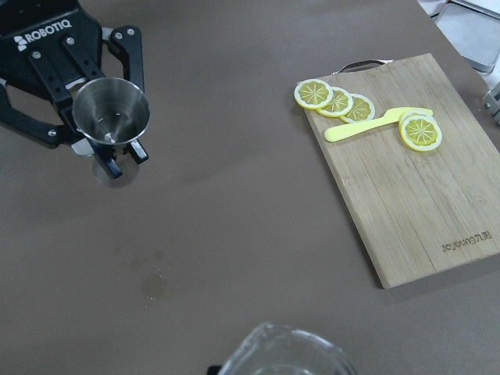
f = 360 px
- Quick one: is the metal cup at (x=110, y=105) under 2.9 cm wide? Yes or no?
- no
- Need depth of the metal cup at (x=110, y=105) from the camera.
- 253 mm
